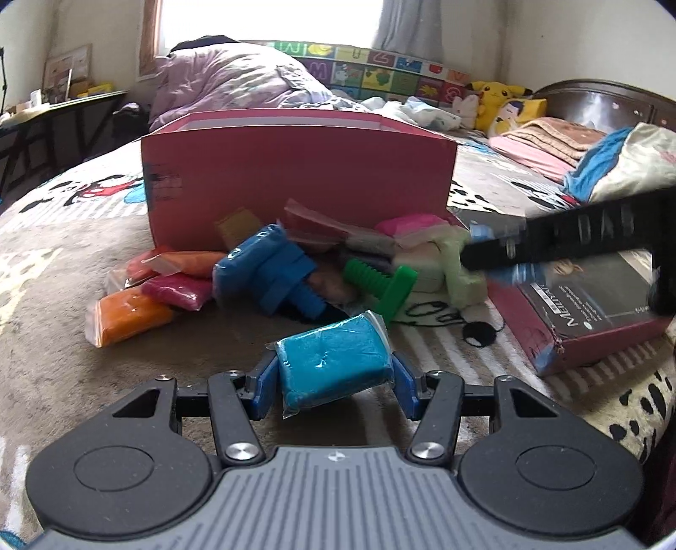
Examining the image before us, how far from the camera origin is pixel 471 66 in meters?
1.523

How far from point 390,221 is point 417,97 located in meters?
1.776

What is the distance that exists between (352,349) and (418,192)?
187 mm

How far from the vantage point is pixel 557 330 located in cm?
16.7

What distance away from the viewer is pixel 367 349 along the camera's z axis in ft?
0.427

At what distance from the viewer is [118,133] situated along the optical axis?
3.849 feet

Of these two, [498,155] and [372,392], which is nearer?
[372,392]

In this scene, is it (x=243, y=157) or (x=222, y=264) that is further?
(x=243, y=157)

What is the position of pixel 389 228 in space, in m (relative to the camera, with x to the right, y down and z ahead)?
(0.043, -0.041, 0.243)

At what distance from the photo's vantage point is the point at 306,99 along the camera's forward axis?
106.2 cm

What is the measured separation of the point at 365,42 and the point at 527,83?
101.0 cm

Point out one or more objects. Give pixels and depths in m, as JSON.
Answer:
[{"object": "teal clay packet", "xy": [334, 366], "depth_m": 0.125}, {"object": "book", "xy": [592, 305], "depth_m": 0.197}, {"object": "patterned blanket", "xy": [64, 254], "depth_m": 0.229}, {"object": "green toy bolt", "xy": [380, 284], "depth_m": 0.203}, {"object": "pink cardboard box", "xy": [296, 182], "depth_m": 0.236}, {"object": "blue toy bolt", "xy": [283, 284], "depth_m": 0.188}]

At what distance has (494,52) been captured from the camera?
1475 millimetres

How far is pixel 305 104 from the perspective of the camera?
3.391 ft

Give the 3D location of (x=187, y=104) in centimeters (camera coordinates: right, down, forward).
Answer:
(-57.1, -68.4, 98.7)

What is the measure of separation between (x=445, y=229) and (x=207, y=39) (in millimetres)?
1494

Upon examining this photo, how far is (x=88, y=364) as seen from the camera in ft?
0.462

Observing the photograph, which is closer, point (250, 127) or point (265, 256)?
point (265, 256)
